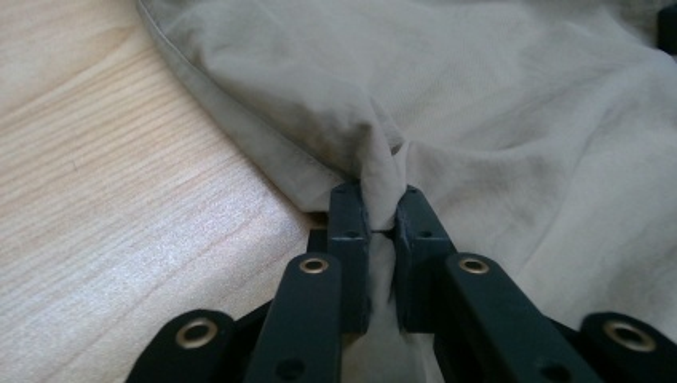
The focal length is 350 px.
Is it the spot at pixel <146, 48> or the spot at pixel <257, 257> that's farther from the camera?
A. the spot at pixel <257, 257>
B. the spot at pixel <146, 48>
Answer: B
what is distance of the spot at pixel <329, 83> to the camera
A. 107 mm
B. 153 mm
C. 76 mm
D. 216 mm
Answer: A
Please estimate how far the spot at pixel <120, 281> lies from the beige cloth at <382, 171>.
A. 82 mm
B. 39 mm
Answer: A
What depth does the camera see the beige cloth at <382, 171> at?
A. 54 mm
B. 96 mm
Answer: B
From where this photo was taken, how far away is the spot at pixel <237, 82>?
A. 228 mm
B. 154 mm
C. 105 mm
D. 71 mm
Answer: C
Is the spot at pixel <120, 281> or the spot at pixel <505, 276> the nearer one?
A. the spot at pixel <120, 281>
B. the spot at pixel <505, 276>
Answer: B
